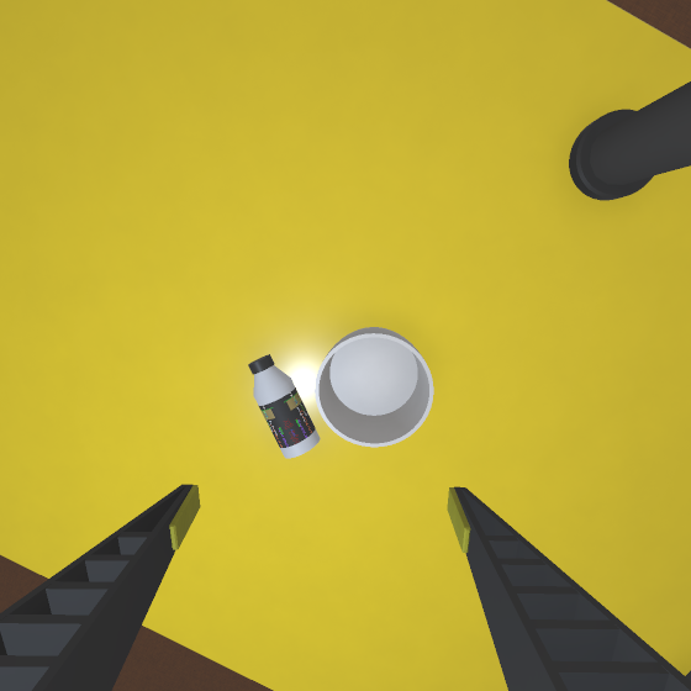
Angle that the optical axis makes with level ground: 78°
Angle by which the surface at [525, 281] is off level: 0°
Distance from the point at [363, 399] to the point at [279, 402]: 108 millimeters
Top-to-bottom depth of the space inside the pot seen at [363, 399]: 75 millimeters
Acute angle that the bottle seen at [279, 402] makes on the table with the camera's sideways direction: 66°
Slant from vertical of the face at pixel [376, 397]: 90°
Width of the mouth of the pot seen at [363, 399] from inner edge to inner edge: 120 millimeters
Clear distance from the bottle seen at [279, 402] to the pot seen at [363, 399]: 33 millimeters
